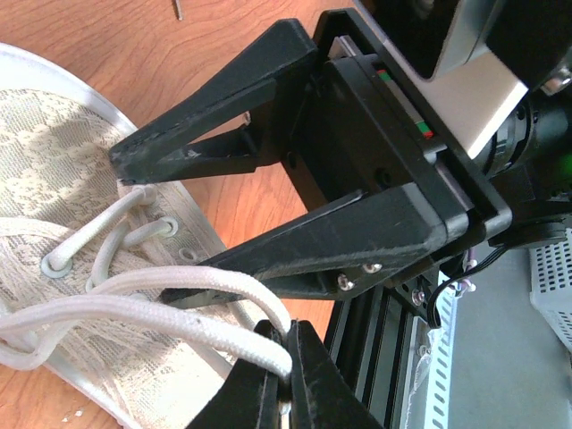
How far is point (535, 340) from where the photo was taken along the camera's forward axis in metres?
0.514

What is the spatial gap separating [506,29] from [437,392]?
1.095ft

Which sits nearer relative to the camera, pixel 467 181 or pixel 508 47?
pixel 508 47

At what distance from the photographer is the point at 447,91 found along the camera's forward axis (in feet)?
0.350

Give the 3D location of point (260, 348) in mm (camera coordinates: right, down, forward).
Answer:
(-4, 27, 71)

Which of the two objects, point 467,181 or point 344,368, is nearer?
point 467,181

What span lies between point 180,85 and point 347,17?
0.142 m

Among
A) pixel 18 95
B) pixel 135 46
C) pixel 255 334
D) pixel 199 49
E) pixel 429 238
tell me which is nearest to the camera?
pixel 255 334

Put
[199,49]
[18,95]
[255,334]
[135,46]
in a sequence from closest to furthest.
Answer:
1. [255,334]
2. [18,95]
3. [135,46]
4. [199,49]

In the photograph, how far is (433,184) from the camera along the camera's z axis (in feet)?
0.332

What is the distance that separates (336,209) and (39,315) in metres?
0.086

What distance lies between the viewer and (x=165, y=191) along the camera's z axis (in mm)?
158

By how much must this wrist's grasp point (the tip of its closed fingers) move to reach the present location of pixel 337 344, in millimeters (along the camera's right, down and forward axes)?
(41, 63, 169)

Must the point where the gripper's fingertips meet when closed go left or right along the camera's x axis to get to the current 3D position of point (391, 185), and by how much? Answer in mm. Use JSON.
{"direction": "right", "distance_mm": 33}

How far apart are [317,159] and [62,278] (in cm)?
10.8

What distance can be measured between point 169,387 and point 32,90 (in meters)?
0.127

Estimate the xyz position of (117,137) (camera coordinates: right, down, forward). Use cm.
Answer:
(-7.1, -3.4, 15.0)

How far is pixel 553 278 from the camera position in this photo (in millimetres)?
529

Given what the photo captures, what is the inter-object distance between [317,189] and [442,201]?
0.057m

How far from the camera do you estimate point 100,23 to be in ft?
0.693

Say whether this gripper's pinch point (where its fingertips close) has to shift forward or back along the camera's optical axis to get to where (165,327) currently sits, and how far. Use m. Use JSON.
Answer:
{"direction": "back", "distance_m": 0.024}

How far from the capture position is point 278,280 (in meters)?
0.125

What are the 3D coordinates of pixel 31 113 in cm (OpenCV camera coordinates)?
(-9.5, -3.9, 13.1)

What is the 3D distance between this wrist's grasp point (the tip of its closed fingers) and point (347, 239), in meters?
0.033

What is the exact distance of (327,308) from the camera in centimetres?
26.4

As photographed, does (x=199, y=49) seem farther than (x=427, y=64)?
Yes

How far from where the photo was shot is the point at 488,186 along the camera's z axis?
0.107 m
